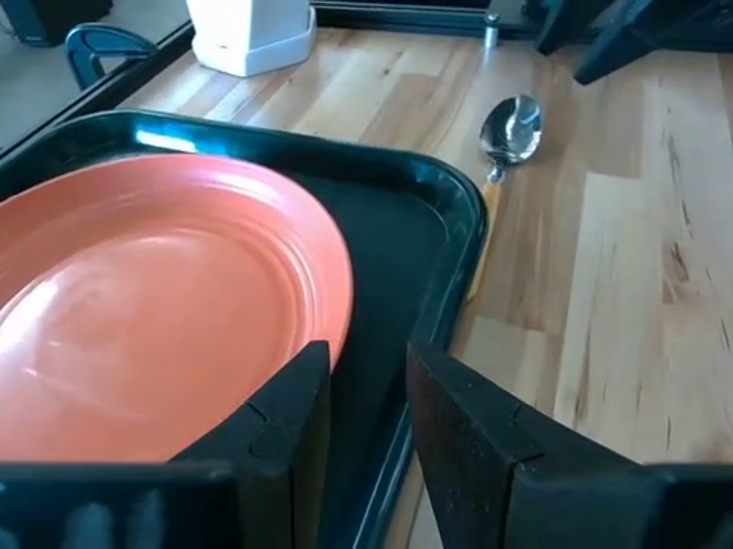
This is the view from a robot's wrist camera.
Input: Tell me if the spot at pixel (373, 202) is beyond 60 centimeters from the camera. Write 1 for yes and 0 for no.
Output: 0
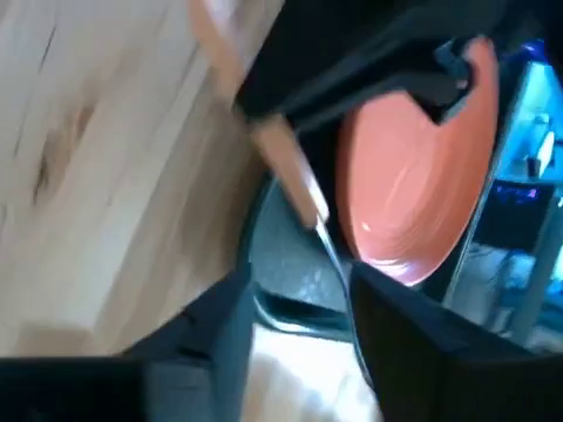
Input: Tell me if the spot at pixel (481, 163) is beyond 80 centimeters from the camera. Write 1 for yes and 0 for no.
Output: 0
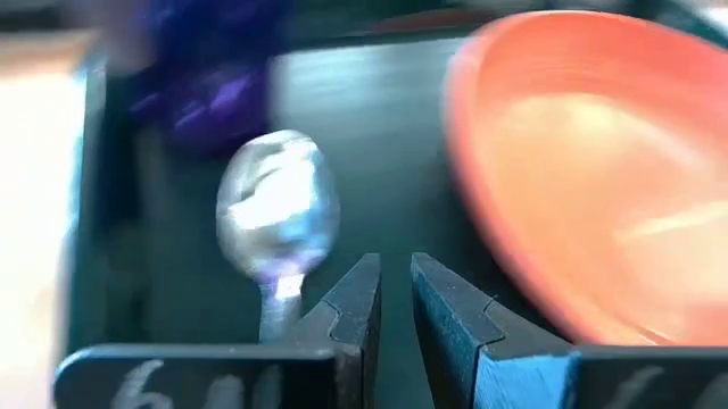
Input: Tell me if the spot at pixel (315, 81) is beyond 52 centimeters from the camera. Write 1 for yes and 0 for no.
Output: 0
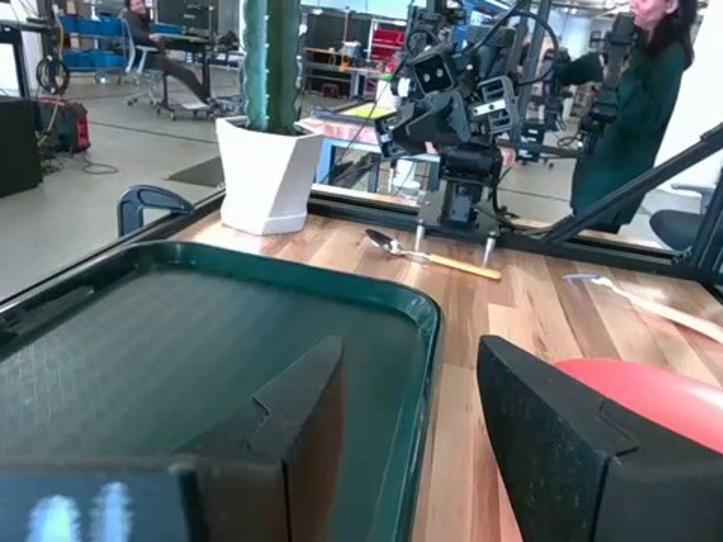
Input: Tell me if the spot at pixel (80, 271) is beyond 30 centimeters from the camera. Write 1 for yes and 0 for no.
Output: 1
